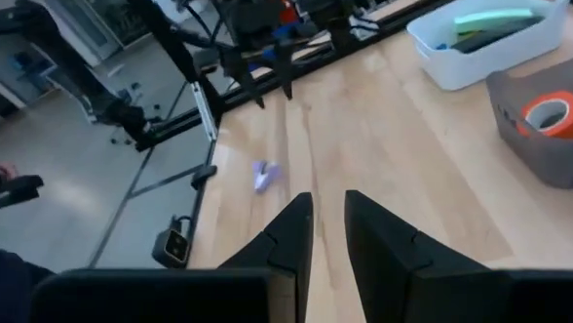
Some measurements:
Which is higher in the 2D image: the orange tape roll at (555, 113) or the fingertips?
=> the orange tape roll at (555, 113)
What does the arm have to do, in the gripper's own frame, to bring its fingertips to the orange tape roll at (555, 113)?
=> right 0.283 meters, then down 0.031 meters, then forward 0.250 meters
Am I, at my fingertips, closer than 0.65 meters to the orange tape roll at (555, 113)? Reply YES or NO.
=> YES
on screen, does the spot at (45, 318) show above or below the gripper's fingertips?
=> below
